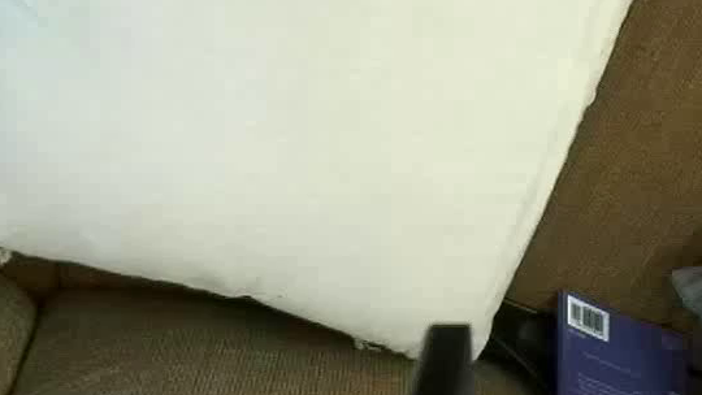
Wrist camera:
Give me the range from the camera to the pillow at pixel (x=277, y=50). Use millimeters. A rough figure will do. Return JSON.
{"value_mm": 648}

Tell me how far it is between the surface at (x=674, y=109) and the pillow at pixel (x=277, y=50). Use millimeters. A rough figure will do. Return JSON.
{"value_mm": 367}

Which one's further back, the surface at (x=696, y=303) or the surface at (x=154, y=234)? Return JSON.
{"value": "surface at (x=696, y=303)"}

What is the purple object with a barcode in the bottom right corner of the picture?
A book

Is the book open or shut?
The book is shut.

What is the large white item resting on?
A brown sofa

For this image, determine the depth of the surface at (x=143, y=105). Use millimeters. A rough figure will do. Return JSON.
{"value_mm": 655}

